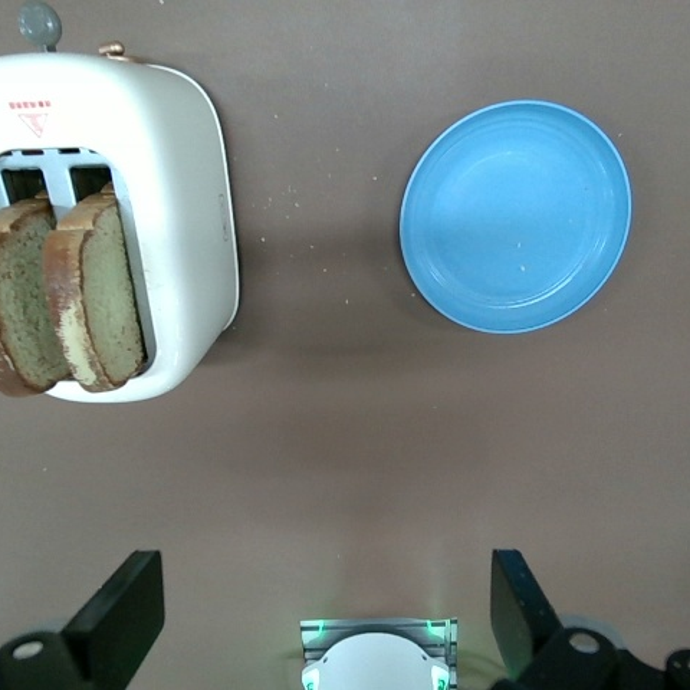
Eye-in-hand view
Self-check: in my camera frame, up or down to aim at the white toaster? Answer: Up.
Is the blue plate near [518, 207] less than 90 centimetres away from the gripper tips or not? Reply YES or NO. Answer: YES.
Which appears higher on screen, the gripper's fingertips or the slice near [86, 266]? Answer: The slice near [86, 266].
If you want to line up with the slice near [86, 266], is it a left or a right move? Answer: Left.
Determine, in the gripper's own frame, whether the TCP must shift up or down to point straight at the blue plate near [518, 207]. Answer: Up.
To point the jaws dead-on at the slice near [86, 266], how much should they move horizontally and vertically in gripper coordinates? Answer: Left: 13.9 centimetres, up: 9.5 centimetres.
